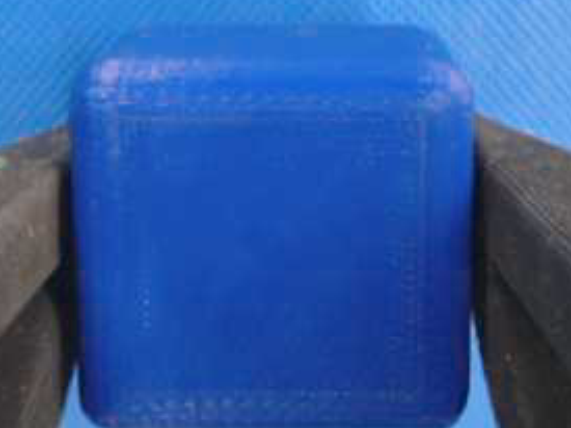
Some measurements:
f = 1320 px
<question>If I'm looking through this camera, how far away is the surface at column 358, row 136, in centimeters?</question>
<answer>Approximately 12.9 cm</answer>
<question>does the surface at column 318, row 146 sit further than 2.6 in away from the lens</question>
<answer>Yes</answer>
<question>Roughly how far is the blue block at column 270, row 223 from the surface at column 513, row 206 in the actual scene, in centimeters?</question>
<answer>Approximately 2.4 cm</answer>
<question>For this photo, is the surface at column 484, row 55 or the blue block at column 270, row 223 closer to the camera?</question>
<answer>The blue block at column 270, row 223</answer>
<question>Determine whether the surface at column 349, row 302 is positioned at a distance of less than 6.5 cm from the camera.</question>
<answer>No</answer>
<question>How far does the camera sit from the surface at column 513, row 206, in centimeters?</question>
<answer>Approximately 12.8 cm</answer>
